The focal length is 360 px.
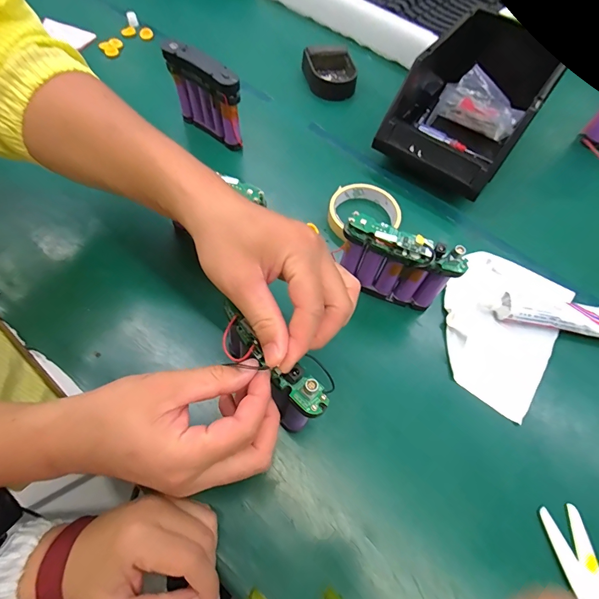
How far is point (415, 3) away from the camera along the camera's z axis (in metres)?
0.661

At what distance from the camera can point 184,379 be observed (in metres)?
0.240

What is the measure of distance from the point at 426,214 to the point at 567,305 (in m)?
0.191

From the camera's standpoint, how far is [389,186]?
1.647 ft

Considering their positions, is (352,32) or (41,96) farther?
(352,32)

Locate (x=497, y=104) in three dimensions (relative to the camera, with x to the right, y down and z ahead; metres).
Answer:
(0.283, -0.279, 0.518)

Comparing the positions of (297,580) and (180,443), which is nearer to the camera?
(180,443)

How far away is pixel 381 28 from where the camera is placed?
662mm

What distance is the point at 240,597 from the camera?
26.8 cm

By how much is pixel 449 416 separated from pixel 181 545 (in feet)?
0.816

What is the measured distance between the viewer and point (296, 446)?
1.062 feet

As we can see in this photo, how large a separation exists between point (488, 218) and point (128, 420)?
0.471 meters

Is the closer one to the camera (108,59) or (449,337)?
(449,337)

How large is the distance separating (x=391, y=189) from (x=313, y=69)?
264mm

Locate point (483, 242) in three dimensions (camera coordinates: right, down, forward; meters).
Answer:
(0.228, -0.070, 0.450)

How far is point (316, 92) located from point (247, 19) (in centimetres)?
29.7

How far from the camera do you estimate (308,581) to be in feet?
0.908

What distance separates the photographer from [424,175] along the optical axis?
1.616 feet

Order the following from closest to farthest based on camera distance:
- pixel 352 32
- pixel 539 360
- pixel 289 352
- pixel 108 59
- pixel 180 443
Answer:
pixel 180 443
pixel 289 352
pixel 539 360
pixel 108 59
pixel 352 32

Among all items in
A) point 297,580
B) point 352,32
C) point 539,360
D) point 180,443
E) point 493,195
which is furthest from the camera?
point 352,32

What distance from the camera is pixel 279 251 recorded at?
0.234m

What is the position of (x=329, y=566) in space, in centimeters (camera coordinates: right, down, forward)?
(2.3, 20.8, 28.2)

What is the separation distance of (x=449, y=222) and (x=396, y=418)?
0.273 meters
